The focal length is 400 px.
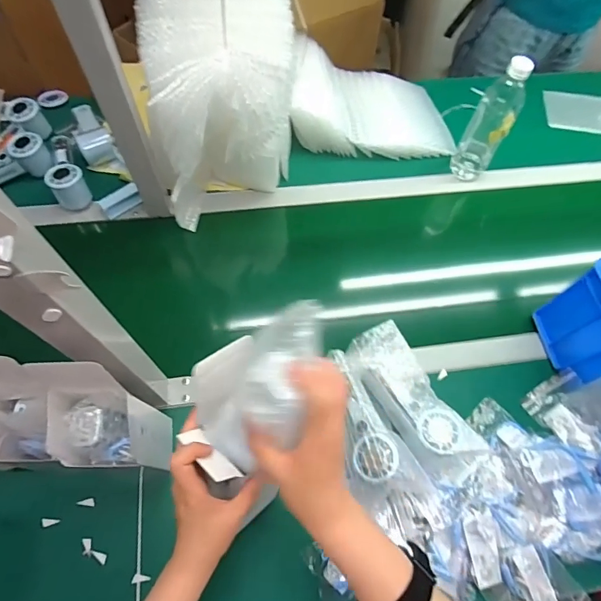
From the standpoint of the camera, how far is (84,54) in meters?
0.452

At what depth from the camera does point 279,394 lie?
0.307m

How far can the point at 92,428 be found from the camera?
0.406m

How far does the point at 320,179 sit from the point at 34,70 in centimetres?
61.9

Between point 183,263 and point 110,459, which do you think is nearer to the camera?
point 110,459

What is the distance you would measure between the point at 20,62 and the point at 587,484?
3.973ft

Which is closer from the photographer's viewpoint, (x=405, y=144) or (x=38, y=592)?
(x=38, y=592)

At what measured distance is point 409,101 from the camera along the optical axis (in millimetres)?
866

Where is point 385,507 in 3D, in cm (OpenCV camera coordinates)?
(11.0, 26.9, 52.2)

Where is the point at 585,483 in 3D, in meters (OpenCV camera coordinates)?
(0.381, 0.244, 0.536)

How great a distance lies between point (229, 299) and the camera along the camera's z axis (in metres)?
0.966

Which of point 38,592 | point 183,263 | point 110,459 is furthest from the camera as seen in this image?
point 183,263

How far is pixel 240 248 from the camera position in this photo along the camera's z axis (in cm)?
92.1

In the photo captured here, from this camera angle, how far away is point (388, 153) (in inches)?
30.98

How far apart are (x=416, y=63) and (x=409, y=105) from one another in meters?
0.809

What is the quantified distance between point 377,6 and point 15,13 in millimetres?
978

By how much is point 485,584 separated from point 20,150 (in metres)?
0.959

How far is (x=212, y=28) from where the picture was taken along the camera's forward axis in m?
0.564

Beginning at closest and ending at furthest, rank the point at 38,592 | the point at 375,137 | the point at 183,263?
the point at 38,592 < the point at 375,137 < the point at 183,263

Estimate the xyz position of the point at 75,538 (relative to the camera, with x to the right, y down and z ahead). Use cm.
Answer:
(-28.1, 29.8, 50.3)

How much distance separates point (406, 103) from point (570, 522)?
0.792 m

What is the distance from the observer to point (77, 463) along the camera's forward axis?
39.4 centimetres

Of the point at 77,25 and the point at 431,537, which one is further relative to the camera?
the point at 431,537
